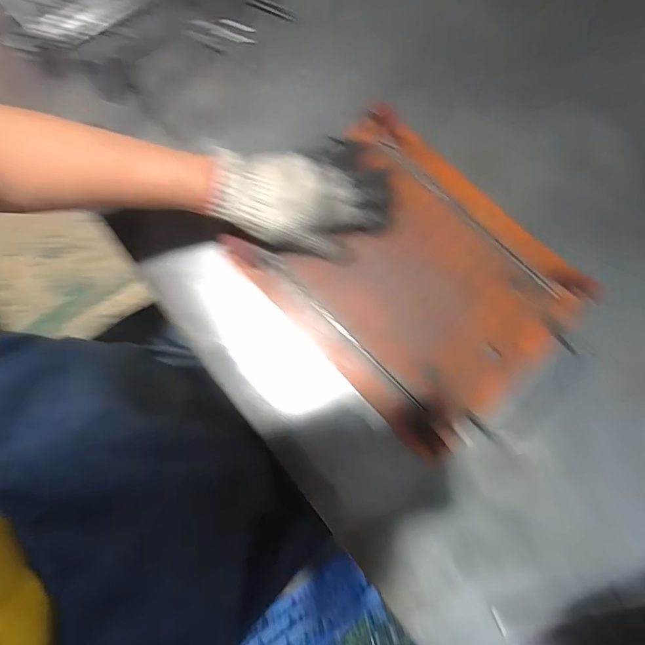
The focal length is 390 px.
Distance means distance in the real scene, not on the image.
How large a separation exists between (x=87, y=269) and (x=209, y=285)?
1.00m

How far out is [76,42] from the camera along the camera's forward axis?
48.9 centimetres

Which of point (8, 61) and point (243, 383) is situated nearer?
point (243, 383)

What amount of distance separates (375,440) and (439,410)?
7.0 cm

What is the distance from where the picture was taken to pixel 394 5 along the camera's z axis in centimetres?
52.6

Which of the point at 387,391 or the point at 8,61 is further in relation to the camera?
the point at 8,61

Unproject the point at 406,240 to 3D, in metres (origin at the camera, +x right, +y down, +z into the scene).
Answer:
(0.089, -0.087, 0.415)

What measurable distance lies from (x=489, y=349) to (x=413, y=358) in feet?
0.25

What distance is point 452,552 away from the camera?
0.36 metres

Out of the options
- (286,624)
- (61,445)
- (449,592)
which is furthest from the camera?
(286,624)

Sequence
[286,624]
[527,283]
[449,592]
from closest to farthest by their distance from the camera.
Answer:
[449,592], [527,283], [286,624]

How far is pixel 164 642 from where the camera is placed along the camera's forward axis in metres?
0.20

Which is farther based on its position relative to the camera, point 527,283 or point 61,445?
point 527,283

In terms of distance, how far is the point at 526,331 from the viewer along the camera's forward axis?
403mm

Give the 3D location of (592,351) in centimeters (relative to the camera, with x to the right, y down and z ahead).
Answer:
(28.7, 3.1, 41.6)

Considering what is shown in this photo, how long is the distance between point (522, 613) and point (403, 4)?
720 millimetres

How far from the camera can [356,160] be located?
1.391 feet

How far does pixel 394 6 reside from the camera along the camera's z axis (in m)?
0.53

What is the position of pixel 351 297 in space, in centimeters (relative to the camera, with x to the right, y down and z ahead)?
(3.0, -2.6, 40.9)

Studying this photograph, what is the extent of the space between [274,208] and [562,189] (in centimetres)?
33.7

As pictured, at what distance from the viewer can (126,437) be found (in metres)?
0.24

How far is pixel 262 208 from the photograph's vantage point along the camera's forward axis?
1.188ft

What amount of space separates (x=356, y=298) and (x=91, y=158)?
25.9cm
